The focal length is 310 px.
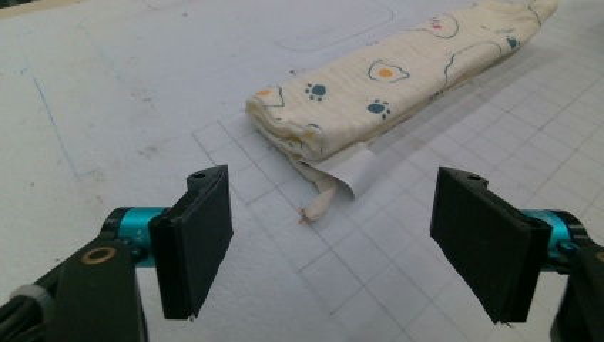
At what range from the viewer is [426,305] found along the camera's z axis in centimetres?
14.0

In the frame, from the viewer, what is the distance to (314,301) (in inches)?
5.52

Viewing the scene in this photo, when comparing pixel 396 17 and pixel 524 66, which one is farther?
pixel 396 17

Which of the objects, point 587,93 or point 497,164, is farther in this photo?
point 587,93

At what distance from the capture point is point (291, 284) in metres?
0.145

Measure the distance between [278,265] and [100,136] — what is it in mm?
151

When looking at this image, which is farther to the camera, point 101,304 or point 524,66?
point 524,66

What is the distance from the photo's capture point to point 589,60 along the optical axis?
0.279 metres

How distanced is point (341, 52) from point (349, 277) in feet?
0.679

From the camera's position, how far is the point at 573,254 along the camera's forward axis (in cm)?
6.5

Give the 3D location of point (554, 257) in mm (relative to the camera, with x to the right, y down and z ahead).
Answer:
(57, 19, 69)

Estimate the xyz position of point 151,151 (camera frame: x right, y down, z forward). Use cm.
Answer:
(-9.6, -1.2, 19.6)

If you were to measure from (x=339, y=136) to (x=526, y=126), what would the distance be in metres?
0.149

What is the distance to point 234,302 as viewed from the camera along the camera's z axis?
13.9cm

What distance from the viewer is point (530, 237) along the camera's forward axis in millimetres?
63

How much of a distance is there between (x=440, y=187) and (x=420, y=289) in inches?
2.76

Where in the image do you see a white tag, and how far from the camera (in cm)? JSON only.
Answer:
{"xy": [353, 173], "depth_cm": 17.5}

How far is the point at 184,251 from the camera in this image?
67 mm
